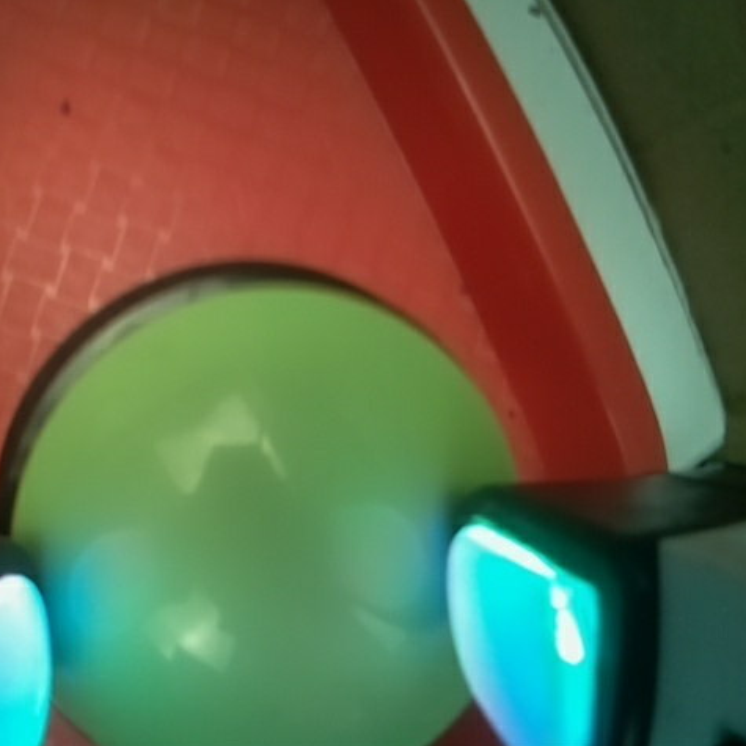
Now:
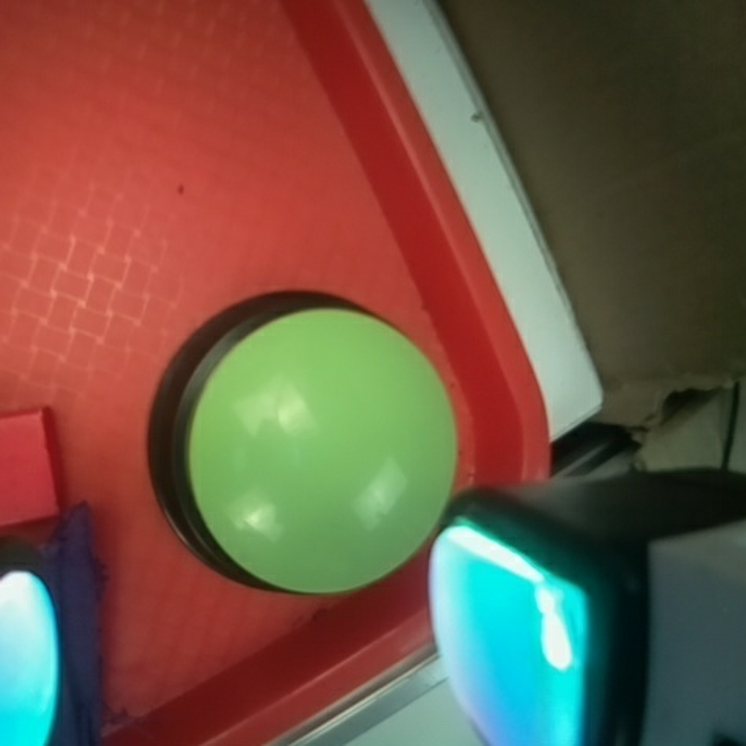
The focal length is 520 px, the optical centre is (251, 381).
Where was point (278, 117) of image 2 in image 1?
out of view
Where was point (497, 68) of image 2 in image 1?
out of view
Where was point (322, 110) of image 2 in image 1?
out of view
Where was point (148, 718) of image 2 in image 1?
out of view
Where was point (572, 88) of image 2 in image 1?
out of view
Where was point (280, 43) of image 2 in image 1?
out of view
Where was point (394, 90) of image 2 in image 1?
out of view
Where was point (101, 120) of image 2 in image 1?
out of view
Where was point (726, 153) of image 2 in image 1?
out of view
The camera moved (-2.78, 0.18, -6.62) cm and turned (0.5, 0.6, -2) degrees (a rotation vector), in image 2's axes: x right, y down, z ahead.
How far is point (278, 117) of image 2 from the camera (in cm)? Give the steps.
Match in image 1: out of view, so can't triangulate
Depth by eye ≈ 15.9 cm
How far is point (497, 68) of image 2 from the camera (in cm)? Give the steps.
Match in image 1: out of view, so can't triangulate
Depth by eye ≈ 16.6 cm
